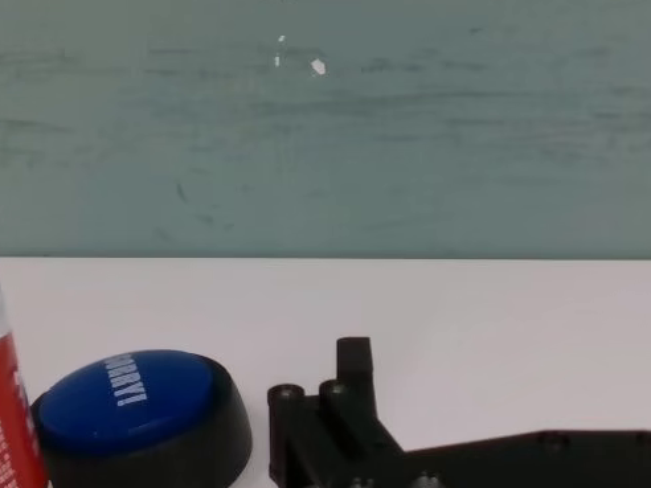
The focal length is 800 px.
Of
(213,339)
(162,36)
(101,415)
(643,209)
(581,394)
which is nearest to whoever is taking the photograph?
(101,415)

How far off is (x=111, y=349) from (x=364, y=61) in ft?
0.72

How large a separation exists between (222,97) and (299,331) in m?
0.17

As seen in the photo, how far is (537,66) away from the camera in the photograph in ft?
1.48

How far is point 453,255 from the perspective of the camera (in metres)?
0.51

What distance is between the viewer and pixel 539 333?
15.61 inches

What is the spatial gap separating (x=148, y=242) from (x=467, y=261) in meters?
0.22

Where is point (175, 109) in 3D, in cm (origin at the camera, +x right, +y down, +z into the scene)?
(-9.8, -8.8, 52.1)

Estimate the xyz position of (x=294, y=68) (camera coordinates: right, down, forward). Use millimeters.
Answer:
(-19, -108, 489)

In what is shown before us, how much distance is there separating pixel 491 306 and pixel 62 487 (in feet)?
0.79

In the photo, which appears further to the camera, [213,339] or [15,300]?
[15,300]

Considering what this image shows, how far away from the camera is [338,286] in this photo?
0.48 m

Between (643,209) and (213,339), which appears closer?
(213,339)

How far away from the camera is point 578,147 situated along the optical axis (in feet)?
1.51

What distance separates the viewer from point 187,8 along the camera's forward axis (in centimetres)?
49.5

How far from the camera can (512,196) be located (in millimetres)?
480

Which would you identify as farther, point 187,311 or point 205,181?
point 205,181

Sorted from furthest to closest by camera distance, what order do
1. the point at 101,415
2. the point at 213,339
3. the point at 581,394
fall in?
1. the point at 213,339
2. the point at 581,394
3. the point at 101,415

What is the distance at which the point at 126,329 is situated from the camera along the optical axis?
450 mm

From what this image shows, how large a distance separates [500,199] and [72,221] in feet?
0.99

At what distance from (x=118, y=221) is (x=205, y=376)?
0.910 feet

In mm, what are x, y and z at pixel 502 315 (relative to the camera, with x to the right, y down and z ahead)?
(93, 37, 420)

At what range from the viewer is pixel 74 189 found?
0.56m
